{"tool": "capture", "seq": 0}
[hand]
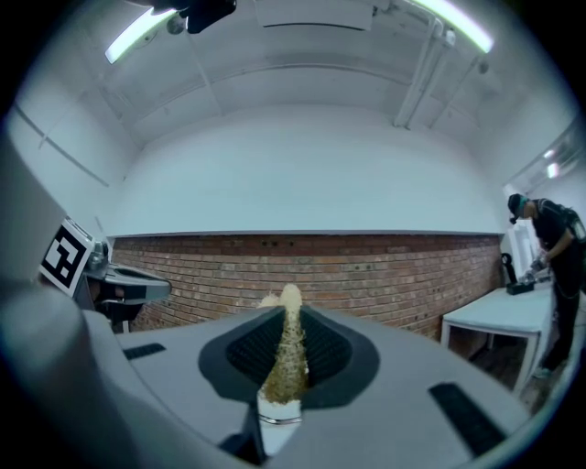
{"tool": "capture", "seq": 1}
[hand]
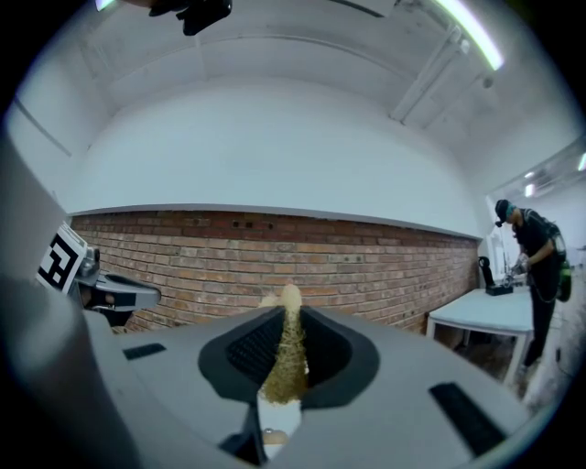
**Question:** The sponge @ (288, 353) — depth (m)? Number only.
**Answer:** 0.091

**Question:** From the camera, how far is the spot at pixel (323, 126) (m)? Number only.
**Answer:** 0.841

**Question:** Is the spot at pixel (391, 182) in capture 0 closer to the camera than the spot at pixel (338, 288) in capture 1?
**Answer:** No

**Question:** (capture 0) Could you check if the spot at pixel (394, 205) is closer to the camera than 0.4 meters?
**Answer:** No

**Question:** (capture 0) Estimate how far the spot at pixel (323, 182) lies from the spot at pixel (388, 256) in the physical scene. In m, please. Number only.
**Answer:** 0.711

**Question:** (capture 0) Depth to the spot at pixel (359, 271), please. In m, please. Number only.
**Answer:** 0.876

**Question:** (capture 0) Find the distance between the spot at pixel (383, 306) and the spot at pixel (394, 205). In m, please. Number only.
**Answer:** 0.713

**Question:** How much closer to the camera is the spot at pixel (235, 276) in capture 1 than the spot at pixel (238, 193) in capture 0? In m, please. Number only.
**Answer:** 0.263

